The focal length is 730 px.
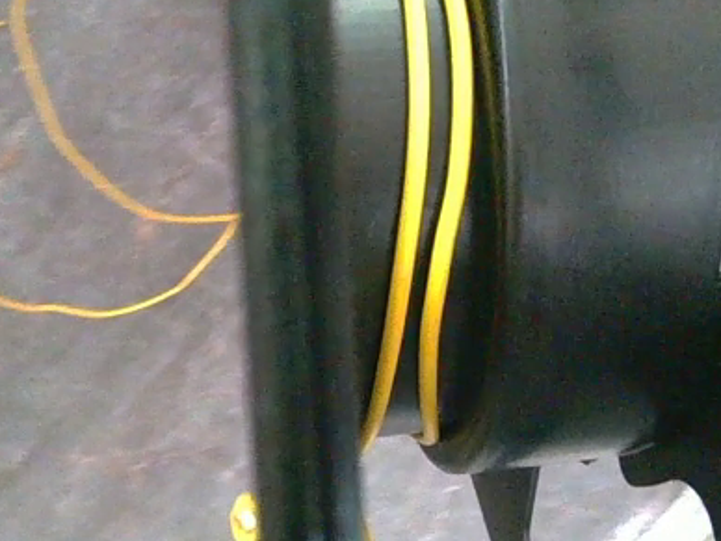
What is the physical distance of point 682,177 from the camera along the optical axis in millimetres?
94

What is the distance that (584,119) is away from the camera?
0.303 feet

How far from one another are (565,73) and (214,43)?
467mm

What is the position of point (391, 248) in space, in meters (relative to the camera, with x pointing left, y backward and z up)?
(-0.004, -0.096, 0.003)

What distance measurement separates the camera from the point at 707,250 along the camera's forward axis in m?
0.096

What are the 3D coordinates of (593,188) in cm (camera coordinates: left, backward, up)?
(-2.9, -9.3, 1.0)

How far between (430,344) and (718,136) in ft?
0.151

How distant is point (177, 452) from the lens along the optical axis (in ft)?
1.403

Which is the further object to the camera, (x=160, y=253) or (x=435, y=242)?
(x=160, y=253)

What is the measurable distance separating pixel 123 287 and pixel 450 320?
1.281ft

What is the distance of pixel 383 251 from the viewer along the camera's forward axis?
0.095 m

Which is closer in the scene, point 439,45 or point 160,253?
point 439,45

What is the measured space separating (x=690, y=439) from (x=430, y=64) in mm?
68

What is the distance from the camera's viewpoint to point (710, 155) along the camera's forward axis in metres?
0.095

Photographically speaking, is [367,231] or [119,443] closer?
[367,231]

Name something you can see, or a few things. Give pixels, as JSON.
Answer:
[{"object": "cables", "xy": [459, 158]}]

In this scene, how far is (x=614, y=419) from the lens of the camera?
10.4cm

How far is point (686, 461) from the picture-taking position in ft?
0.365
